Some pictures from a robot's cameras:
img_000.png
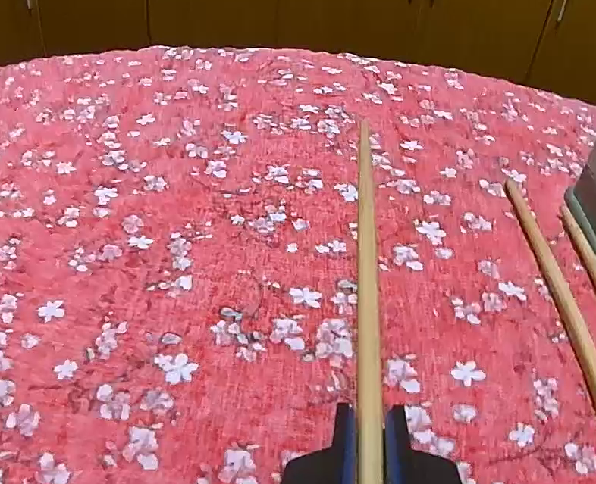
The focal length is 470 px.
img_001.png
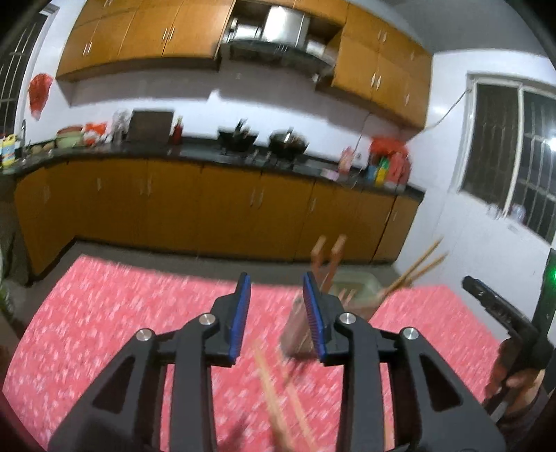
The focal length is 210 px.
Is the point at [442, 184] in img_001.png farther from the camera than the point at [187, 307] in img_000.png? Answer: yes
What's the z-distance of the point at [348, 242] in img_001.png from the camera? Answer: 171.0 centimeters
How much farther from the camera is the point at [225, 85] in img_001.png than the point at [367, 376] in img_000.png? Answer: 136.2 centimeters
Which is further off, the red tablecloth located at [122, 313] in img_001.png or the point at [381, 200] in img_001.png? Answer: the point at [381, 200] in img_001.png
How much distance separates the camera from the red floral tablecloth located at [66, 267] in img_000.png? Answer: 16.5 centimeters
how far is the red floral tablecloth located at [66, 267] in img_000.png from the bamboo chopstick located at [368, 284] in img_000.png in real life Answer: 11.4 centimeters
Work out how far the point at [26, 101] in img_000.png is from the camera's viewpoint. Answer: 27.4 centimeters
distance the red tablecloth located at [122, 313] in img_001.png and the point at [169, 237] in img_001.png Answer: 118.9 centimeters
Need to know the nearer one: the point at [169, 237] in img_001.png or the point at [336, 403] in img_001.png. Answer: the point at [336, 403] in img_001.png
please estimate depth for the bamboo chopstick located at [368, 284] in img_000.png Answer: 14.9 centimeters
